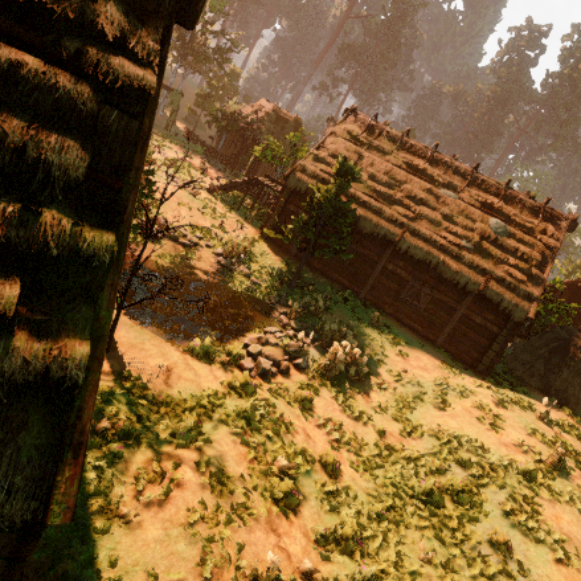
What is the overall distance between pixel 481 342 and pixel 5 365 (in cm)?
1885

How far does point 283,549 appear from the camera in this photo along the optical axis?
7.83 meters

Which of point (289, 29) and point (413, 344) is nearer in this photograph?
point (413, 344)

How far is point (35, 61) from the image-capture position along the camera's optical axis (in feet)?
12.9

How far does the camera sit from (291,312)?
17003mm

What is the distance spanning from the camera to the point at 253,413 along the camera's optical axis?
34.6ft

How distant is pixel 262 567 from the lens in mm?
7330

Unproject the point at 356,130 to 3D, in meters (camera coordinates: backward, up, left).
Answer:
(-21.82, 8.63, -3.54)

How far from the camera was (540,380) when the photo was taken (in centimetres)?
1861

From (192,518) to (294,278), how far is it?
1255 centimetres

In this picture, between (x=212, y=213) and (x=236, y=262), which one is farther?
(x=212, y=213)

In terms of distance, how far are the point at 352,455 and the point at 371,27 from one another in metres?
72.8

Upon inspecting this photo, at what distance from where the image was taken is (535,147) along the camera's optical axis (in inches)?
3007

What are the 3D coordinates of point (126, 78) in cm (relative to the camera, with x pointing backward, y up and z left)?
(-444, 235, 181)

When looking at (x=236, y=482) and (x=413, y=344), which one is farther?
(x=413, y=344)

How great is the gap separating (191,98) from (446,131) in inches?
1703

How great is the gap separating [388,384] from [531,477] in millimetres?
5081

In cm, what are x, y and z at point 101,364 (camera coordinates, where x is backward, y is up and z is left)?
(-394, -65, 171)

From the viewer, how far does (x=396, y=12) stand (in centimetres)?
6266

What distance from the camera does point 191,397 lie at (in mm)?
10584

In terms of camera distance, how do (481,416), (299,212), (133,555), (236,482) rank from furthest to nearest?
(299,212), (481,416), (236,482), (133,555)

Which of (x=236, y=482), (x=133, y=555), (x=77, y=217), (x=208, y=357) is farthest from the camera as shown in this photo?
(x=208, y=357)

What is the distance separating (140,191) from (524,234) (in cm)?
1671
